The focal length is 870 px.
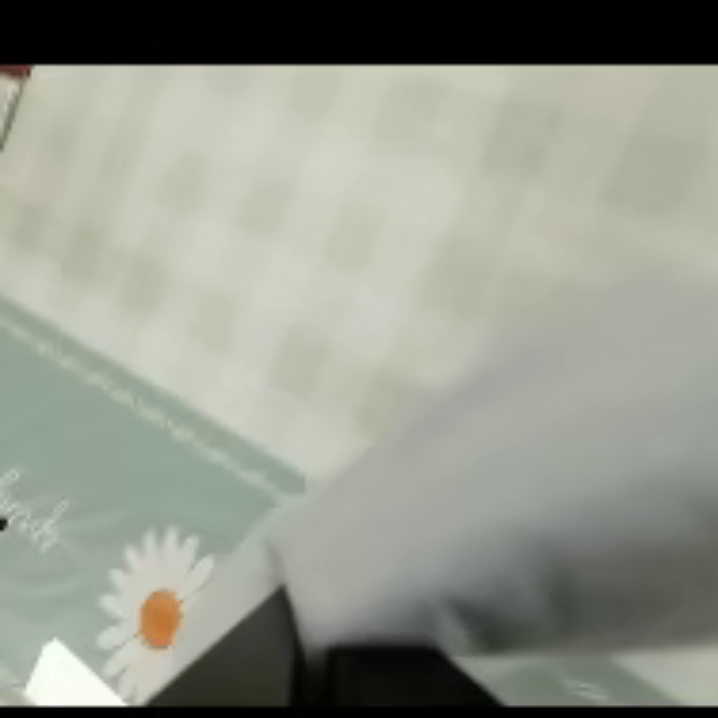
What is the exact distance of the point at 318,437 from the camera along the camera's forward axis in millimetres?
538

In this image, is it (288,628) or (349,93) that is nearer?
(288,628)

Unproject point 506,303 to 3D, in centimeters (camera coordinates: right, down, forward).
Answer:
(8.0, -3.0, 48.5)

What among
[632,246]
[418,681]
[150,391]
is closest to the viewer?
[418,681]

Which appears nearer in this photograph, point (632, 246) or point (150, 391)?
point (632, 246)

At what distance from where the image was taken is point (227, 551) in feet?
1.833

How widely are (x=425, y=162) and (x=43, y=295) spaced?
0.350 meters

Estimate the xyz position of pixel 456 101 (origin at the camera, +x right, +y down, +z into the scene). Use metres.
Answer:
(0.055, -0.148, 0.523)

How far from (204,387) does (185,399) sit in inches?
0.73

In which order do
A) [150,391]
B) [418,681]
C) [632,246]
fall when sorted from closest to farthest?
1. [418,681]
2. [632,246]
3. [150,391]

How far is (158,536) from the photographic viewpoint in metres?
0.594

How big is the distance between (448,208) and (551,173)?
6.2 cm

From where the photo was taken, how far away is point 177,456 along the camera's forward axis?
59.8 centimetres

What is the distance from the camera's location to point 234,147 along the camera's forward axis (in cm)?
61.5

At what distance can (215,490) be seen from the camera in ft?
1.885

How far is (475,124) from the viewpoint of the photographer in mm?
514

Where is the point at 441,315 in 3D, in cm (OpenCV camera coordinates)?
(4.7, -2.5, 50.7)

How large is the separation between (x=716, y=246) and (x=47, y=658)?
1.726ft

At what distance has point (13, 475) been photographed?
68.8 cm

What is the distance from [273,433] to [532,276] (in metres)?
0.190

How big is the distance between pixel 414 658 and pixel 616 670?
31.9cm

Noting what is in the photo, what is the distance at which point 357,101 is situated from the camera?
0.563 m

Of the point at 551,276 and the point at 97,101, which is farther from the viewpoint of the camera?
the point at 97,101
